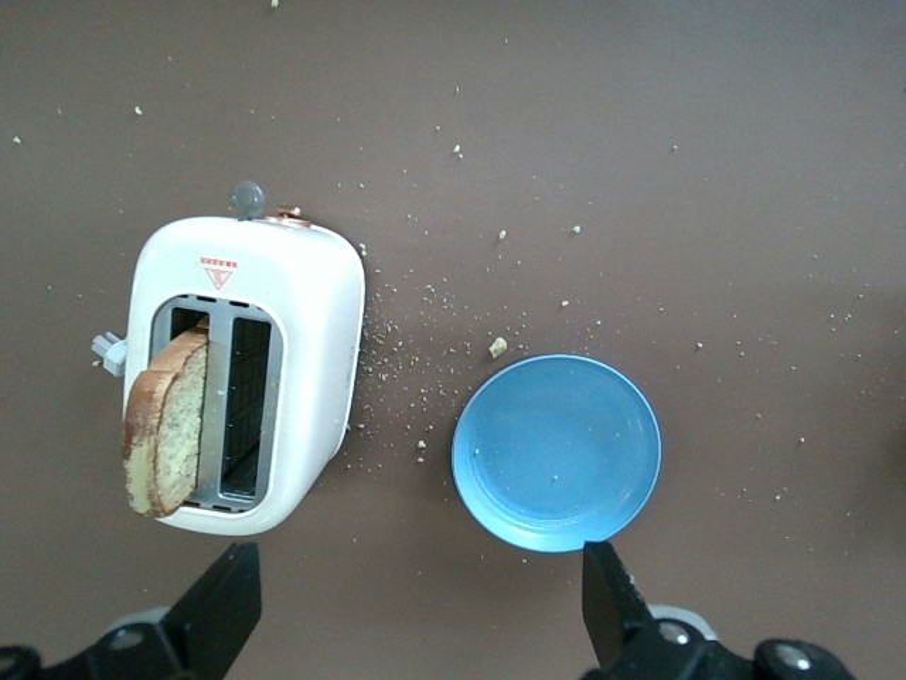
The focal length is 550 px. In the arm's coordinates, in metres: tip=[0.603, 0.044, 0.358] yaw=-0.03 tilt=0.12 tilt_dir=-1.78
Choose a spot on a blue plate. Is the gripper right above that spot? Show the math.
Blue plate: at (558, 438)
Spot straight below the gripper: (454, 334)
Offset right in the picture ~ 0.099 m
Offset up in the picture ~ -0.103 m
Picture right, in the arm's axes = (cos(yaw), sin(yaw)) = (cos(-0.03), sin(-0.03)) = (1.000, -0.030)
Picture up, in the arm's axes = (-sin(yaw), cos(yaw)) = (0.030, 1.000)
Move = offset right * picture right + offset up * picture up = 0.099 * (1.000, -0.030) + (-0.103) * (0.030, 1.000) = (0.096, -0.106) m
Target = tip + move = (0.603, 0.044) + (0.096, -0.106) = (0.699, -0.062) m
Length of the move = sqrt(0.096**2 + (-0.106)**2) = 0.143 m
Lined up (within 0.02 m)? 0.143 >= 0.02, so no
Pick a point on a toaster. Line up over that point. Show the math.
Toaster: at (275, 284)
Spot straight below the gripper: (454, 334)
Offset right in the picture ~ -0.109 m
Offset up in the picture ~ 0.065 m
Picture right, in the arm's axes = (cos(yaw), sin(yaw)) = (cos(-0.03), sin(-0.03)) = (1.000, -0.030)
Picture up, in the arm's axes = (-sin(yaw), cos(yaw)) = (0.030, 1.000)
Move = offset right * picture right + offset up * picture up = -0.109 * (1.000, -0.030) + 0.065 * (0.030, 1.000) = (-0.107, 0.068) m
Target = tip + move = (0.603, 0.044) + (-0.107, 0.068) = (0.496, 0.112) m
Length of the move = sqrt((-0.107)**2 + 0.068**2) = 0.127 m
Lined up to begin with (within 0.02 m)? 0.127 >= 0.02, so no
